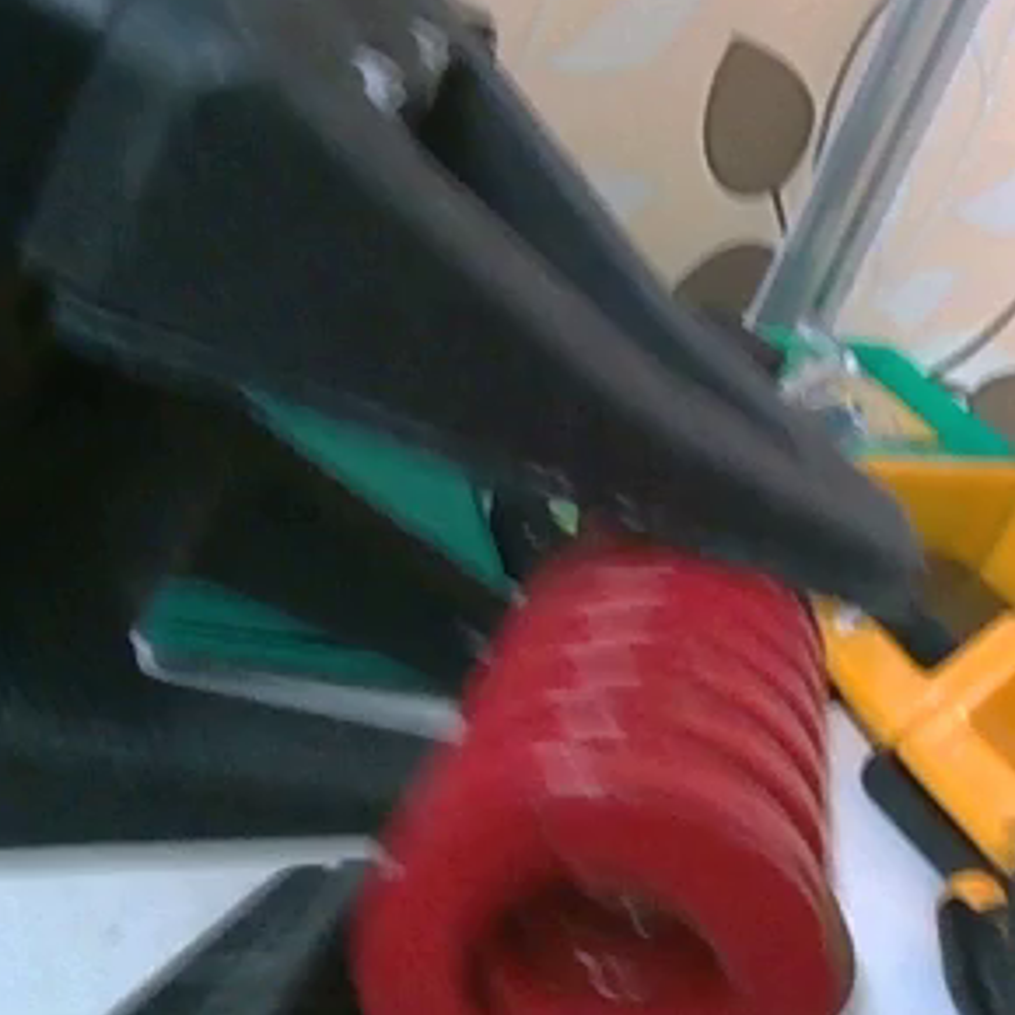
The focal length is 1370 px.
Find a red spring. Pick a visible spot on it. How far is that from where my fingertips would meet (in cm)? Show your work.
Where the fingertips would meet: pixel (674, 911), depth ≈ 9.6 cm
Red spring: pixel (596, 939), depth ≈ 7.0 cm
Forward = object depth - fingertip depth = 7.0 - 9.6 = -2.6 cm
Right of the fingertips ≈ -0.4 cm
Down from the fingertips ≈ -0.7 cm
Distance = √(forward² + right² + down²) = √((-2.6)² + (-0.4)² + (-0.7)²) = 2.7 cm
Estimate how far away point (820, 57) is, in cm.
72.3
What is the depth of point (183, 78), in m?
0.077
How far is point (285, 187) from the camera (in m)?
0.079
